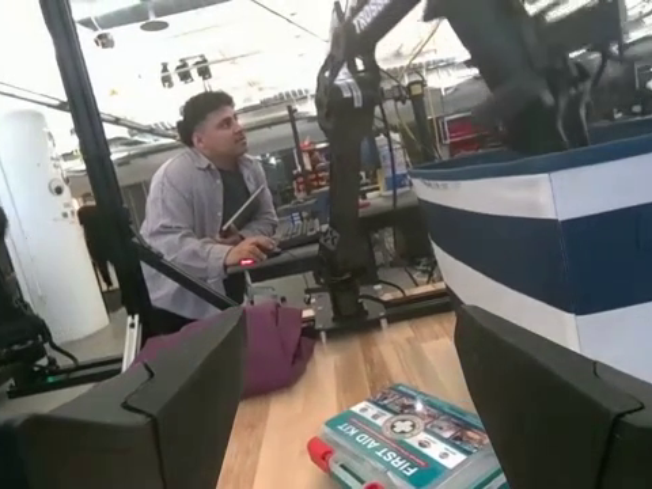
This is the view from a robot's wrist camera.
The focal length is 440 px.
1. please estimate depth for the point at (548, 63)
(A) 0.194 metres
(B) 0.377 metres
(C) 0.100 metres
(B) 0.377 metres
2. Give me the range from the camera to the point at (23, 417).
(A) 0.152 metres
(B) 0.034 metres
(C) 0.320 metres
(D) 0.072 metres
(B) 0.034 metres
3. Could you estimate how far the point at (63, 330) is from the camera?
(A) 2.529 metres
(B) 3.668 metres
(B) 3.668 metres
